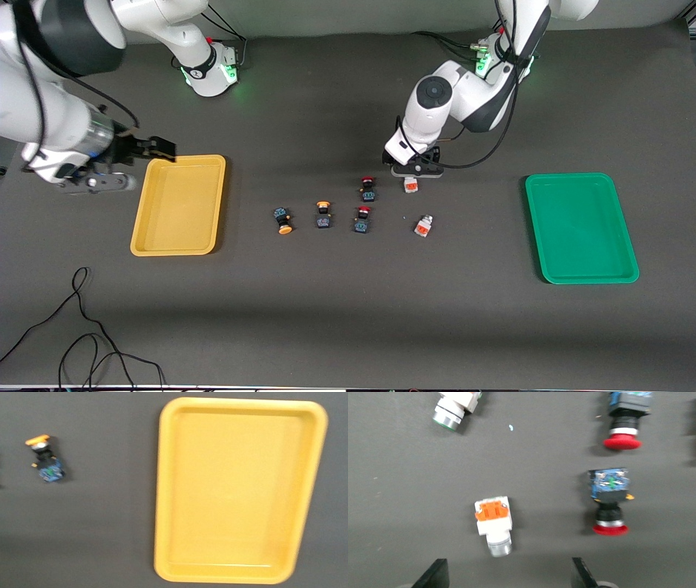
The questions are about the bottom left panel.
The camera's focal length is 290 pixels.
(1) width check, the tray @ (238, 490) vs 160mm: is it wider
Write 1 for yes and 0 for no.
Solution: 1
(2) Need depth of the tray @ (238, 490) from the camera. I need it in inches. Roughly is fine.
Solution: 21in
